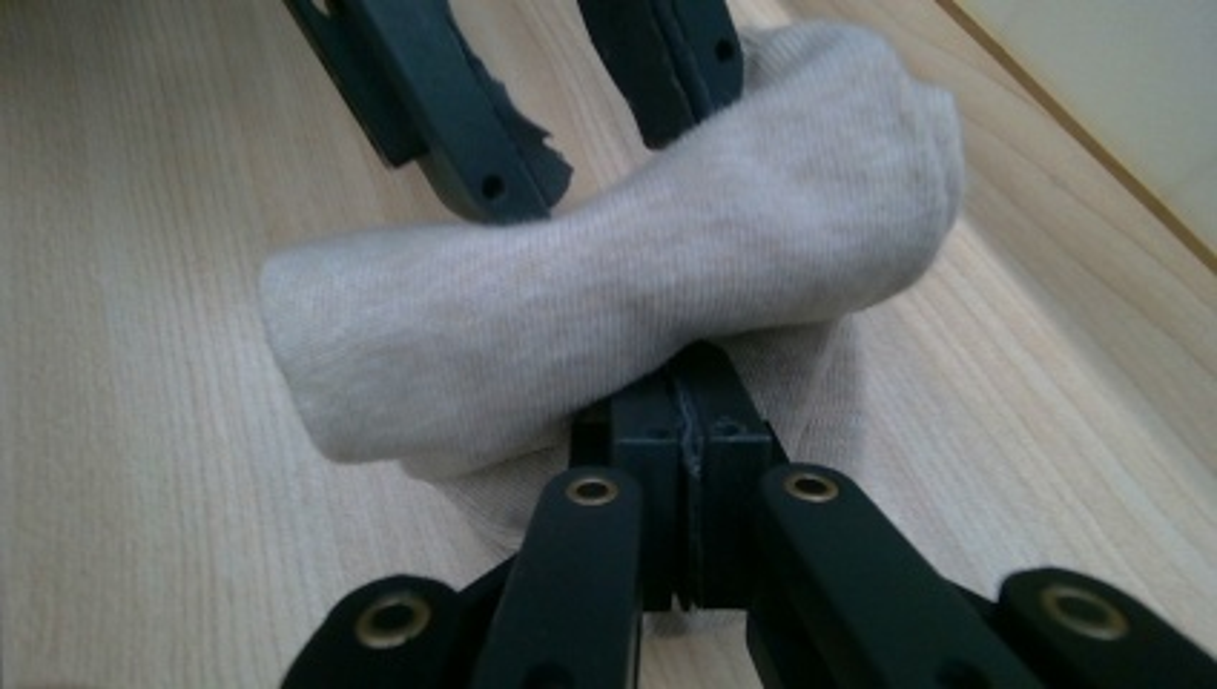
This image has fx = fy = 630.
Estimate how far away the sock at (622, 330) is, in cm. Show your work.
True span ≈ 8.1 cm
Opposite edges: (339, 459), (959, 178)
Span in the image = sqrt((959 - 339)^2 + (459 - 178)^2) = 681 px
Depth = focal length * true span / span in the image = 630 * 8.1 / 681 = 7.5 cm
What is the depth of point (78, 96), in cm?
15.9
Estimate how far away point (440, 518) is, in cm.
11.4
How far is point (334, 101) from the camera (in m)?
0.159
